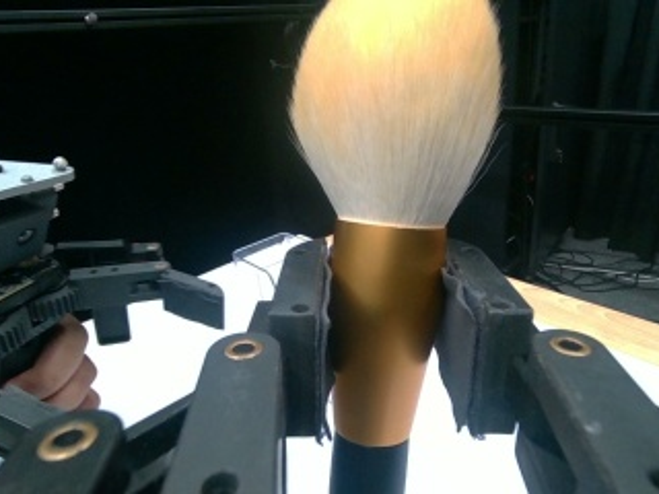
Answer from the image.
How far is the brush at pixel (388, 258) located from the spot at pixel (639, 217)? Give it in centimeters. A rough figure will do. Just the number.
218
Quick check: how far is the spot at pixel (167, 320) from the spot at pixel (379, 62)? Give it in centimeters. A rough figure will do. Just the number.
48
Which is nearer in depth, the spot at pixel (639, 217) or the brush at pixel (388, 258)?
brush at pixel (388, 258)
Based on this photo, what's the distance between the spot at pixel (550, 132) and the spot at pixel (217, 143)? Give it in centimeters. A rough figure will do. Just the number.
106
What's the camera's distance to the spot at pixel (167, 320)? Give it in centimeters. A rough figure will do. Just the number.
50
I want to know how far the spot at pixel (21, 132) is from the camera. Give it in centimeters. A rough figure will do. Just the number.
79
